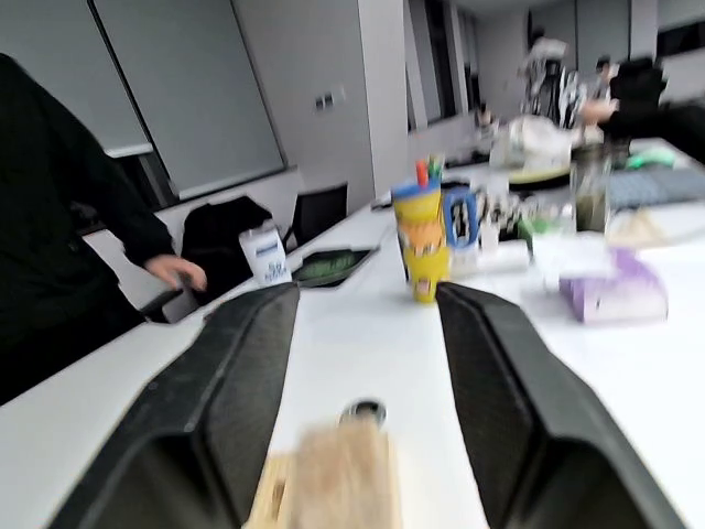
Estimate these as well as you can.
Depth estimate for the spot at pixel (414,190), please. ~530 millimetres
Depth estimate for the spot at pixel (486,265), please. ~652 millimetres
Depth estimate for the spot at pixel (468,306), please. ~76 millimetres
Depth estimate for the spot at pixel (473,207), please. ~543 millimetres
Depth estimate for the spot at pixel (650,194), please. ~779 millimetres
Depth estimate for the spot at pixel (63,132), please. ~761 millimetres
